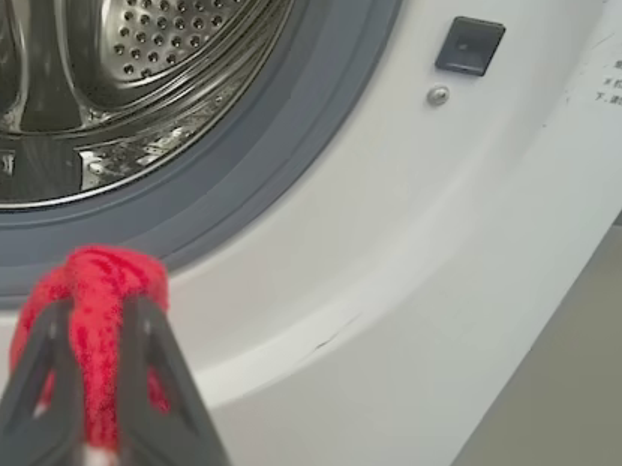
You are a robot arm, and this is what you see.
Between point x=552, y=439 and point x=339, y=330, the one that lies farther from the camera is point x=552, y=439.
Between point x=321, y=453 and point x=438, y=219, the one that lies farther from the camera is point x=321, y=453.
Between point x=333, y=98 and point x=334, y=297, the one that lies farther from the camera is point x=334, y=297.
